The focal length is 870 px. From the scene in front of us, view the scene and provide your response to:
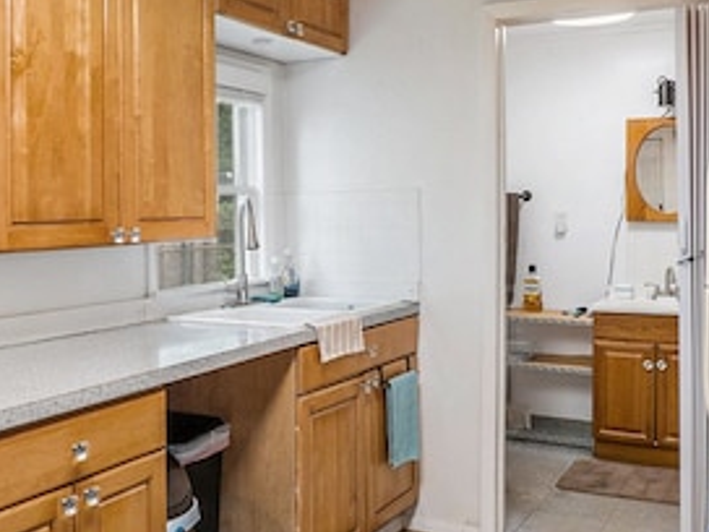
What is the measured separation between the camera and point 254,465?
112 inches

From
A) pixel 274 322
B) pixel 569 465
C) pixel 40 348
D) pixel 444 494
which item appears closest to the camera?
pixel 40 348

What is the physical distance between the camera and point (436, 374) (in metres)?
3.47

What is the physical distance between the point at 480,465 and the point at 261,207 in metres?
1.37

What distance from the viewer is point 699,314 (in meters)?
3.41

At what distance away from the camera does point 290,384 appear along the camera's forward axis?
2.73 meters

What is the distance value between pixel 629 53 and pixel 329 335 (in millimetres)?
2795

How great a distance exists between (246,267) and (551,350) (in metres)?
2.07

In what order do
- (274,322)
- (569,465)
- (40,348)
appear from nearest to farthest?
(40,348) → (274,322) → (569,465)

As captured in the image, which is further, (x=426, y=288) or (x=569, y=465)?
(x=569, y=465)

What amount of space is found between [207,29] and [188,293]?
1.00 meters

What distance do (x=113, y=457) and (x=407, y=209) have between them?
1.81 m

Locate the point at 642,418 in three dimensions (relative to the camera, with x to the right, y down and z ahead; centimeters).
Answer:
(139, 73, 436)

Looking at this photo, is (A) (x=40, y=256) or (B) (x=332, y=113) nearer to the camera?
(A) (x=40, y=256)

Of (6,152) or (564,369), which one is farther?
(564,369)

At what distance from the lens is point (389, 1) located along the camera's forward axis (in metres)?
3.46

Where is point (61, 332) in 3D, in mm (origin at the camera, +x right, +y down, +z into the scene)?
(-890, 198, 2595)

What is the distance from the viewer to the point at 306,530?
111 inches

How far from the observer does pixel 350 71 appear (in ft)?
11.6

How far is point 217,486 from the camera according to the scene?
2811mm

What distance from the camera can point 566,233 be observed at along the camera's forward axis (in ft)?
16.2

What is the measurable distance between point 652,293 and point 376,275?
1.80 meters

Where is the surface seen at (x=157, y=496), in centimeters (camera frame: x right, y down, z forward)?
(-48, 56, 212)
